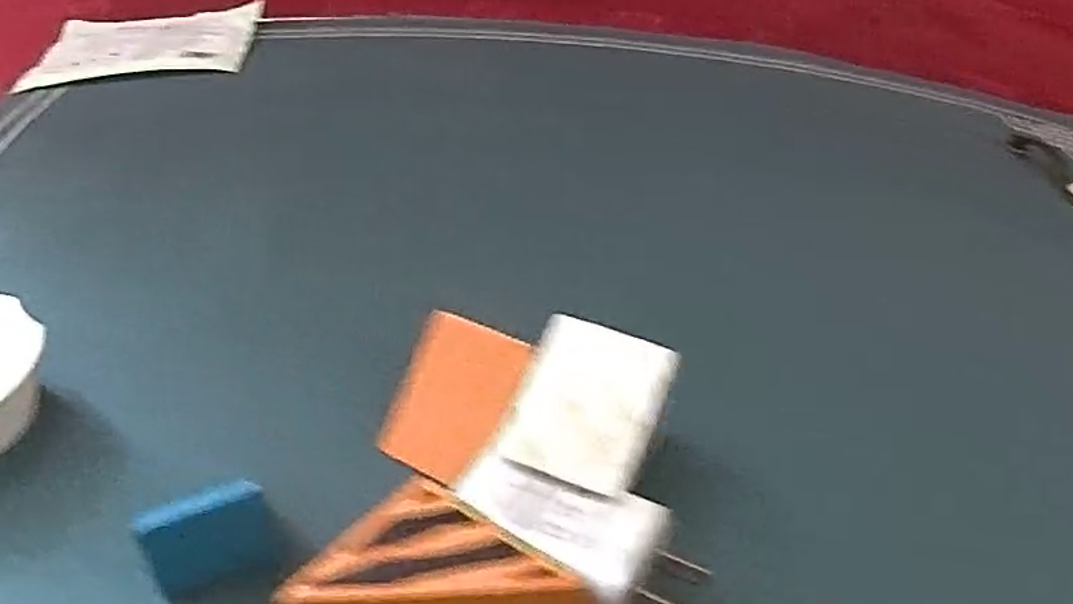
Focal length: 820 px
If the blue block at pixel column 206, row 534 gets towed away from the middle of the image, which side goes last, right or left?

right

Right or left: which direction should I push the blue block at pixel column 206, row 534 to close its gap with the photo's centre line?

right

